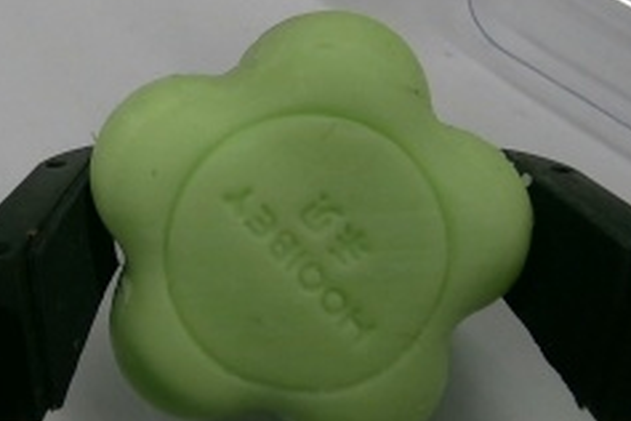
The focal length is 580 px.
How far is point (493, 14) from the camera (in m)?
0.153
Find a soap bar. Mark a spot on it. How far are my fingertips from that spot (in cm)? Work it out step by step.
Where the fingertips would meet: pixel (295, 198), depth ≈ 11.2 cm
Soap bar: pixel (318, 219), depth ≈ 7.0 cm
Forward = object depth − fingertip depth = 7.0 − 11.2 = -4.2 cm
Right of the fingertips ≈ -0.1 cm
Down from the fingertips ≈ 0.0 cm
Distance = √(forward² + right² + down²) = √((-4.2)² + (-0.1)² + 0.0²) = 4.2 cm
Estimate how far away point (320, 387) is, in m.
0.071
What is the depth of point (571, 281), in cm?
7.7
